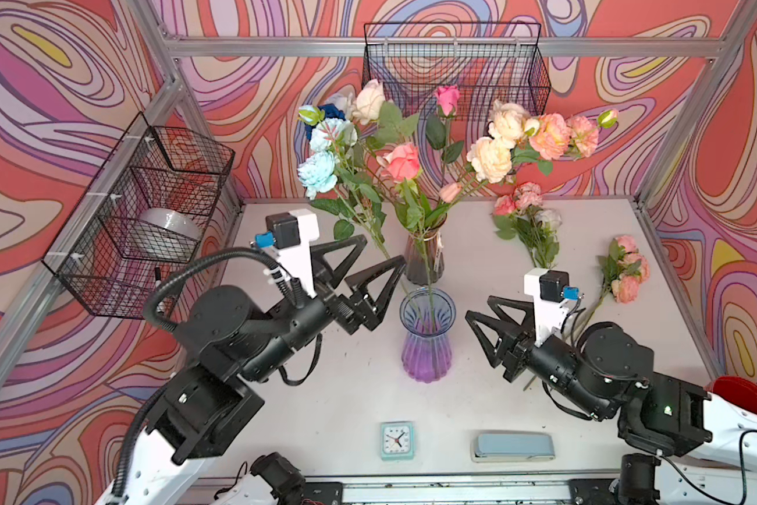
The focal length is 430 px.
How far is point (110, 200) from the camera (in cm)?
71.1
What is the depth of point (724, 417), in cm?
47.0
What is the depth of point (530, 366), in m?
0.547
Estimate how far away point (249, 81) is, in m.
0.997
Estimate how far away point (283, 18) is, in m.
0.902
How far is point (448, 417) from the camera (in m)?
0.846
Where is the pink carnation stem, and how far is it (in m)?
(554, 136), 0.706 m
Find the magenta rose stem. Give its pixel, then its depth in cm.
(448, 97), 78.4 cm
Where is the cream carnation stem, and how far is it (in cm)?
(489, 156), 71.6 cm
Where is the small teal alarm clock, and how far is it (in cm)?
(397, 437), 80.1 cm
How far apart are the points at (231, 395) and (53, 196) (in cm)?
49.0
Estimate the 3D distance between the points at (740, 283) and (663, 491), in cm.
50.6
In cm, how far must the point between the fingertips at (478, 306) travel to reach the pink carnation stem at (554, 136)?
31.4
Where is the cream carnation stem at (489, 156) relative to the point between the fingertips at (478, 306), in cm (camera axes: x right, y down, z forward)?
3.2, -23.5, 10.2
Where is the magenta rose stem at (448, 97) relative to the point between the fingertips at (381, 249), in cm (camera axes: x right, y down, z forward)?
9.8, -27.4, 25.3
